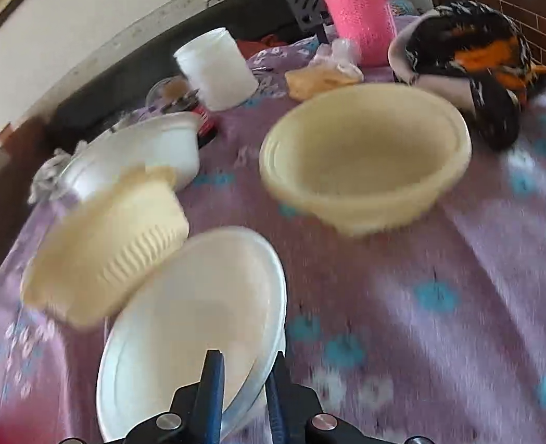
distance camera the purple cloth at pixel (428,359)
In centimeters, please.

That's 13.7 cm.

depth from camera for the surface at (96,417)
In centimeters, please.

17.6 cm.

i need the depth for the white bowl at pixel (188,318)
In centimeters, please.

The camera is 16.9 cm from the white bowl at pixel (188,318).

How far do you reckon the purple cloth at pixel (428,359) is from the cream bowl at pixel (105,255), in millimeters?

About 185 mm, straight-line.

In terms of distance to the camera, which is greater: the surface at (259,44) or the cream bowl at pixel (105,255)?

The surface at (259,44) is the more distant one.

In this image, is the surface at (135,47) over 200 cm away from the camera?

no

